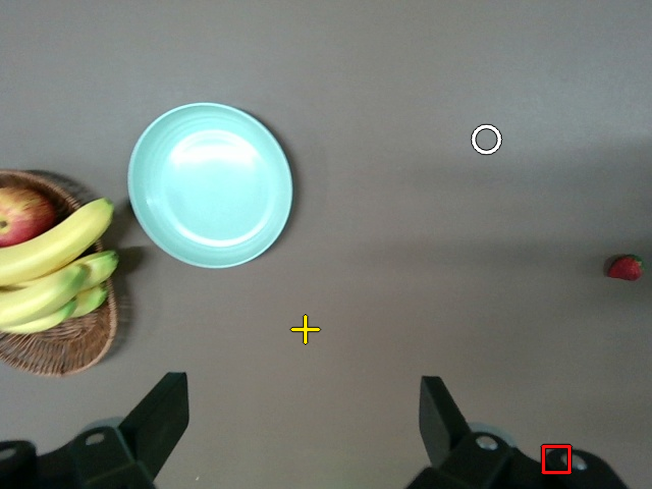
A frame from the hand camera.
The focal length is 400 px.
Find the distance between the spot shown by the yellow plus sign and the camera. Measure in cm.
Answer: approx. 54.8 centimetres
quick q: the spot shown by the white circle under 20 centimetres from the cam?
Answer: nope
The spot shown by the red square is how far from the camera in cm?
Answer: approx. 9.7 centimetres
